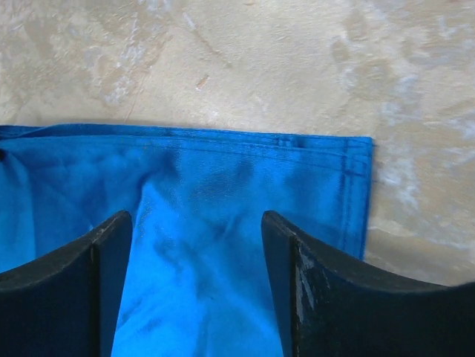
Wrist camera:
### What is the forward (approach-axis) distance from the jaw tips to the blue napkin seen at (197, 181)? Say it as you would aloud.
Three centimetres

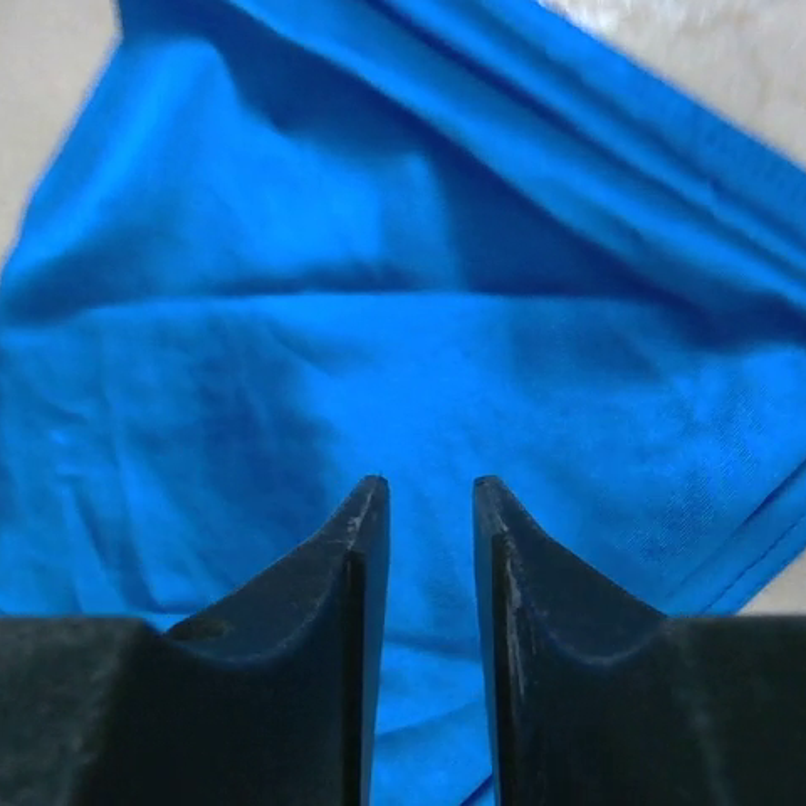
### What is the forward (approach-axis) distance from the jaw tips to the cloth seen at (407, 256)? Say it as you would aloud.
Eight centimetres

